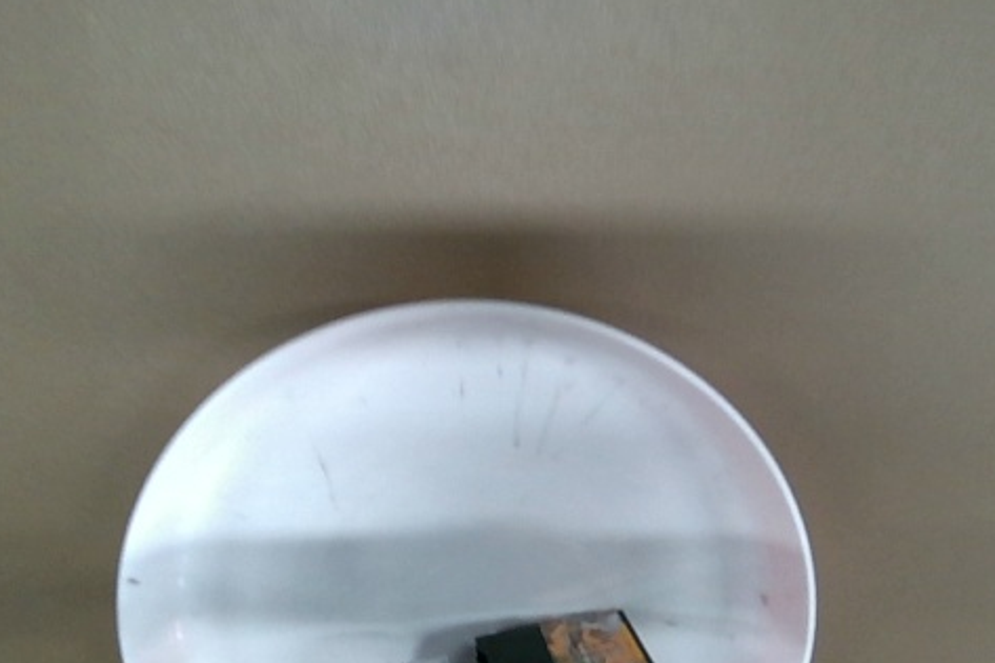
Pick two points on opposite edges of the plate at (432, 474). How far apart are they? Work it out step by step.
Real size ≈ 18.3 cm
Edges: (118, 600), (813, 600)
Apparent size = 813 - 118 = 695 px
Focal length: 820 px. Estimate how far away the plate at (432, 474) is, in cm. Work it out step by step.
Depth = focal length × real size / apparent size = 820 × 18.3 / 695 = 21.6 cm
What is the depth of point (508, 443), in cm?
21.9
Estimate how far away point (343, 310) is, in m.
0.209
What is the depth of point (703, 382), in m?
0.218
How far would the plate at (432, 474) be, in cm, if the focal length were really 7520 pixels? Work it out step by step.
Depth = focal length × real size / apparent size = 7520 × 18.3 / 695 = 198.0 cm
